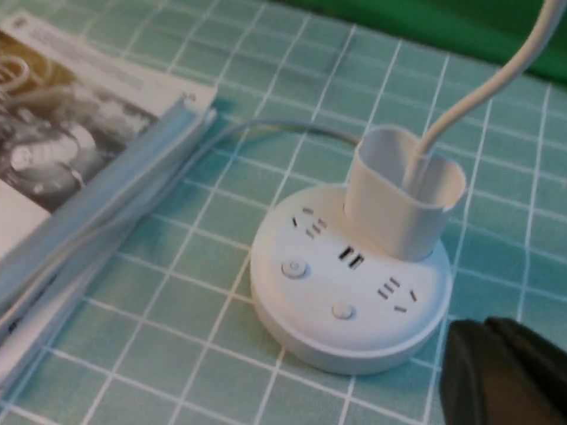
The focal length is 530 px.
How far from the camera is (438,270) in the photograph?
1.123 feet

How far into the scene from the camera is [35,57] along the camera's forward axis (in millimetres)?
401

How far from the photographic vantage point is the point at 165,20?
506mm

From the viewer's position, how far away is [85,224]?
13.70 inches

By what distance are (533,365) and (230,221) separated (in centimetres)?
31.1

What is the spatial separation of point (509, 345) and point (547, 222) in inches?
13.54

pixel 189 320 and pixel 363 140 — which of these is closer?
pixel 363 140

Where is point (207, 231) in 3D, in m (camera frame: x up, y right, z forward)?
(-0.013, -0.055, 0.385)

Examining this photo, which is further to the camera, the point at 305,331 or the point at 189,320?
the point at 189,320

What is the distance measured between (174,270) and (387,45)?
0.289 metres

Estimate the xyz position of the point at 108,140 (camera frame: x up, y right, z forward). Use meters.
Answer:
(0.048, -0.117, 0.362)

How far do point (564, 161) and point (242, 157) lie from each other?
0.259 meters

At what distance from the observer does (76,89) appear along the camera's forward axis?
0.385 meters

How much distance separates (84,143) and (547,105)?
1.244 feet

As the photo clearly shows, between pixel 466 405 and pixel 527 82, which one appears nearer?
pixel 466 405

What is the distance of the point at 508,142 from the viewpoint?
44.2cm

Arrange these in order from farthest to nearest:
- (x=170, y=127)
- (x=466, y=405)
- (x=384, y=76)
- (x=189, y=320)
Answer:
1. (x=384, y=76)
2. (x=170, y=127)
3. (x=189, y=320)
4. (x=466, y=405)

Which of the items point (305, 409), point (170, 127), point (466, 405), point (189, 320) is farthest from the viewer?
point (170, 127)

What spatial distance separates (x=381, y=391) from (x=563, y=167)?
24.2cm

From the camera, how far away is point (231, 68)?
0.474 meters

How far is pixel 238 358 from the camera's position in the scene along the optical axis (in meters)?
0.335

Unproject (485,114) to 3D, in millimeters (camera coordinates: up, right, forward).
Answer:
(83, 172, 458)

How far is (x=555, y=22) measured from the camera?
22.4cm
